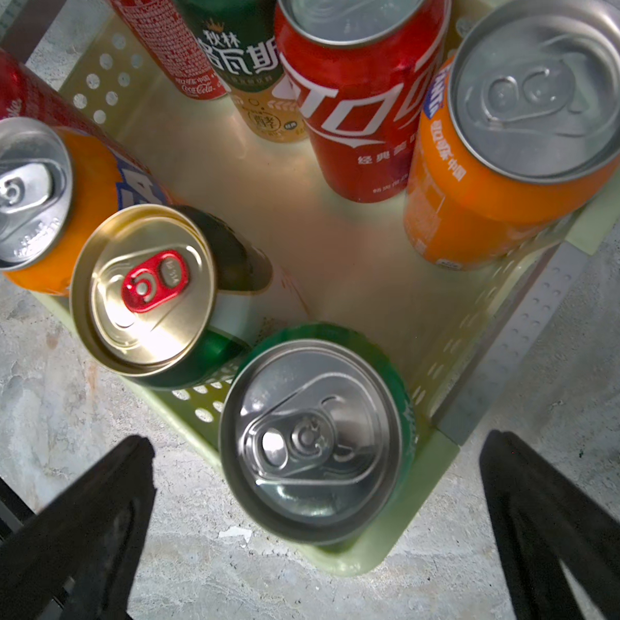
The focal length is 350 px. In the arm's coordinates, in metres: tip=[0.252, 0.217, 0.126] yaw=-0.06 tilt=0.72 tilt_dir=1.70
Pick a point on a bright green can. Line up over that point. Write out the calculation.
Bright green can: at (314, 440)
Where the gripper would land: (332, 501)
Gap right in the image ~ -0.005 m
Gap up in the image ~ 0.016 m
Image right, in the arm's axes = (cos(yaw), sin(yaw)) = (cos(-0.06), sin(-0.06)) = (0.998, -0.060)
Image up, in the arm's axes = (-sin(yaw), cos(yaw)) = (0.060, 0.998)
Move = gap right * image right + gap up * image up = -0.005 * (0.998, -0.060) + 0.016 * (0.060, 0.998) = (-0.004, 0.016) m
Target = tip + move = (0.252, 0.217) + (-0.004, 0.016) = (0.248, 0.233) m
Length of the move = sqrt((-0.004)**2 + 0.016**2) = 0.016 m
Lined up before the move (within 0.02 m)? 0.016 < 0.02, so yes
